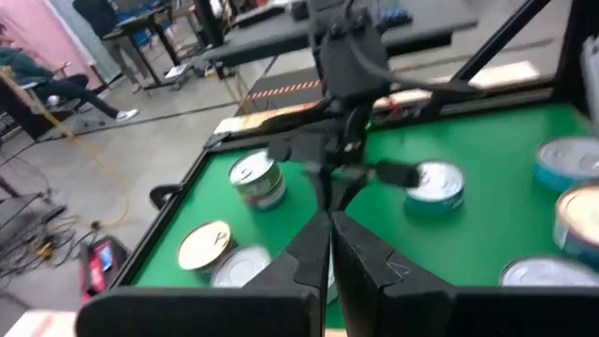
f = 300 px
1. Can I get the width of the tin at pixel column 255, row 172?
A gripper closing on the tin at pixel column 255, row 172 needs an opening of about 7.7 cm.
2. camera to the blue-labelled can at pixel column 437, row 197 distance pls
The distance from the camera to the blue-labelled can at pixel column 437, row 197 comes out to 40.0 cm.
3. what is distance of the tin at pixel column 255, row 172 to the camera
The depth of the tin at pixel column 255, row 172 is 49.4 cm.
